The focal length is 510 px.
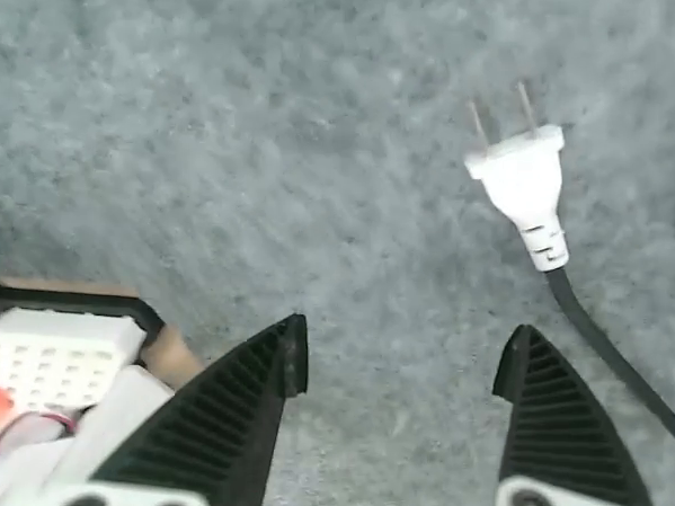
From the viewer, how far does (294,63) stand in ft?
0.446

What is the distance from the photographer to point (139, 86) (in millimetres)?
145

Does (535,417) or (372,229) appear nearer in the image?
(535,417)

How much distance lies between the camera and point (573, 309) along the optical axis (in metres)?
0.161

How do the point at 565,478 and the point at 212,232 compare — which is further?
the point at 212,232

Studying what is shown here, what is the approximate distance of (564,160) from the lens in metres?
0.139

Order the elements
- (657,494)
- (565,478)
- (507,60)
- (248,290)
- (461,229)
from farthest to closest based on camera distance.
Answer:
(657,494), (248,290), (461,229), (507,60), (565,478)

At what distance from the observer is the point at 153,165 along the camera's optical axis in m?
0.157

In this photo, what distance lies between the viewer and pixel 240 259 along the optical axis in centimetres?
16.9

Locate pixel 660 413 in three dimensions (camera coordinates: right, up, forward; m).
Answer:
(0.113, -0.056, 0.175)

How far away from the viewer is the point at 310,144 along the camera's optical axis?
0.146 metres

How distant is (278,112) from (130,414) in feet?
0.363

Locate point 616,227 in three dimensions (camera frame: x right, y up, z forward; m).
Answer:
(0.081, 0.007, 0.146)

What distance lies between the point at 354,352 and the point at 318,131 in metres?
0.081

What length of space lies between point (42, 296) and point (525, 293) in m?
0.171

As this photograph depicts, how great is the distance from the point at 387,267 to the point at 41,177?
0.375ft

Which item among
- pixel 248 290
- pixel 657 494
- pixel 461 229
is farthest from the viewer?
pixel 657 494

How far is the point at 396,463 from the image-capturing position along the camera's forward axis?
0.210 metres

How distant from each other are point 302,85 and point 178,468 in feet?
0.325

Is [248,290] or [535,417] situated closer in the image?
[535,417]

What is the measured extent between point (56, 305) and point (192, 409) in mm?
122

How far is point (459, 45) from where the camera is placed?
129 mm

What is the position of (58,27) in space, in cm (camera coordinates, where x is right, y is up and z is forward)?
(-7.6, 6.1, 14.0)
